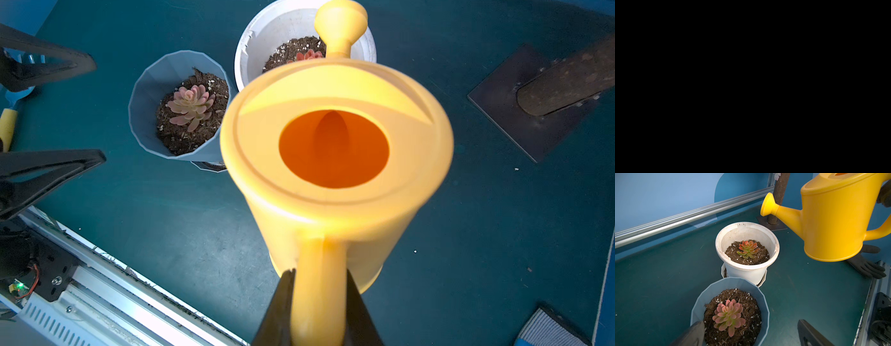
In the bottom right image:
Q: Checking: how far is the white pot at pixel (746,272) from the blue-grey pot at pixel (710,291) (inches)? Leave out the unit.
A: 3
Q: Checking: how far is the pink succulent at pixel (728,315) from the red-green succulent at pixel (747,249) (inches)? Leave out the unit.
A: 6
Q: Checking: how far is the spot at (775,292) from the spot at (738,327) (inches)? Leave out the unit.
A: 7
